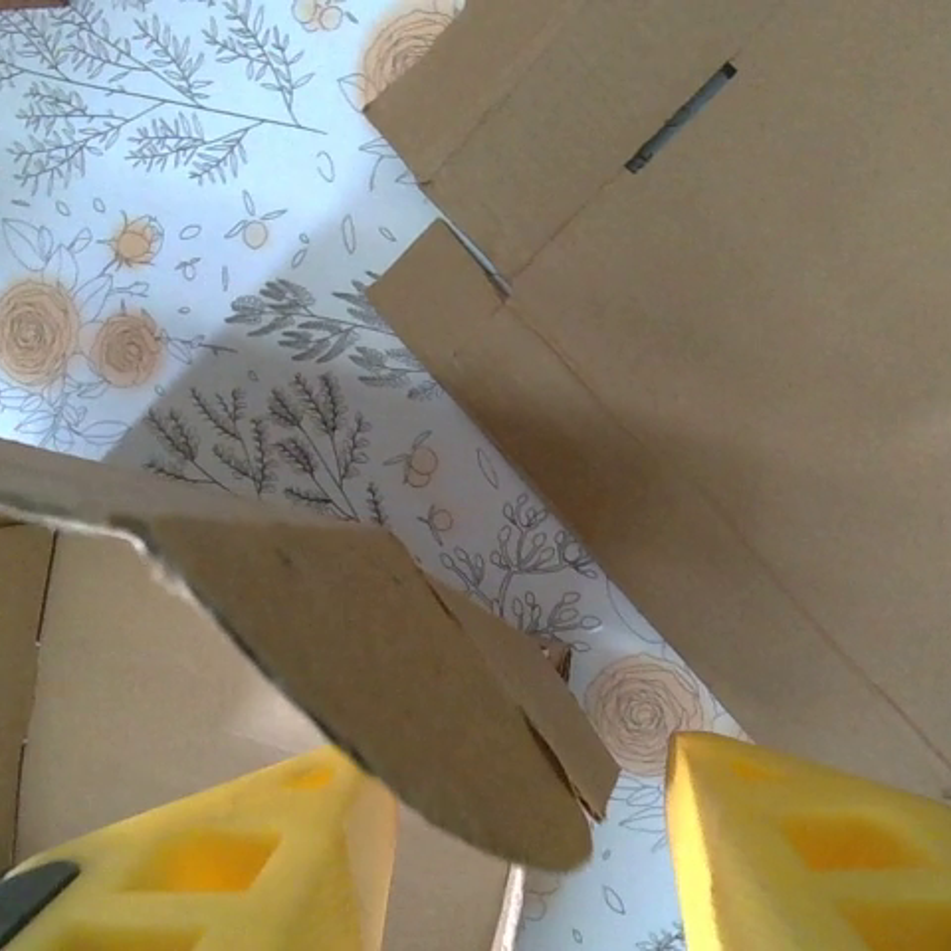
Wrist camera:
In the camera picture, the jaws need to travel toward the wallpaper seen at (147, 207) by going up.
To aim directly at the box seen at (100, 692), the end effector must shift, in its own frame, down.
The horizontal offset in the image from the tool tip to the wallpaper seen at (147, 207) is 13 centimetres to the left.
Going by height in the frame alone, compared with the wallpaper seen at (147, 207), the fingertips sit lower.
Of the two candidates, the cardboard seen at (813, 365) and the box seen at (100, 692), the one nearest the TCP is the cardboard.
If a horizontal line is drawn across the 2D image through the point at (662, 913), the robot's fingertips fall above it.
